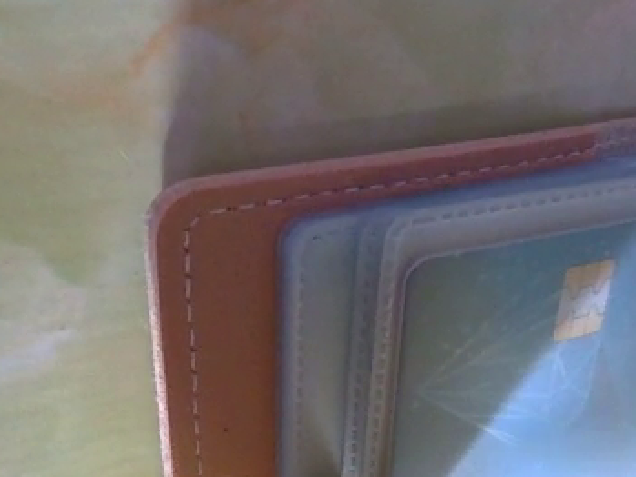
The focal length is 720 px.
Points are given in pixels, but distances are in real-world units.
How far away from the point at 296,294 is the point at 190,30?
0.03 m

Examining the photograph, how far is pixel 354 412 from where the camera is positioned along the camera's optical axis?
0.281ft

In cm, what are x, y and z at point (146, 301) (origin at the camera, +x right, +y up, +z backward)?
(-1.8, -0.7, -7.7)

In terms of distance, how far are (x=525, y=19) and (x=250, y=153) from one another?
38 mm

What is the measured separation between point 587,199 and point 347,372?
3.6cm

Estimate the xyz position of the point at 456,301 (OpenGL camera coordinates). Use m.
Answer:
(0.016, -0.007, -0.084)

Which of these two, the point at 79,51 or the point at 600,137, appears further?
the point at 600,137

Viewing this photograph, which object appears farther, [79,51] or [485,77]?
[485,77]

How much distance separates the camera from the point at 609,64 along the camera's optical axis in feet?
0.31

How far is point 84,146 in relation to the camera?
6.7 centimetres

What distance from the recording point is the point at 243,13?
0.07 m

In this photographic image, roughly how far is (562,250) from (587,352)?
19 millimetres

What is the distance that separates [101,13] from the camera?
0.06 metres

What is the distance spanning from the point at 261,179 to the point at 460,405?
0.134ft

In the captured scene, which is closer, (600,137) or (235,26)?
(235,26)

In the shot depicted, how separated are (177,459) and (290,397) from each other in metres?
0.01

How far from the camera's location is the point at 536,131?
0.09 m

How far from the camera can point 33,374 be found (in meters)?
0.07

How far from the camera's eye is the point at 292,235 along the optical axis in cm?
7.5

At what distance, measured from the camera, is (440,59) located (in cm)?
8.2

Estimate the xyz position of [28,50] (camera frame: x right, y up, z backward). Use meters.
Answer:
(-0.025, 0.016, -0.062)
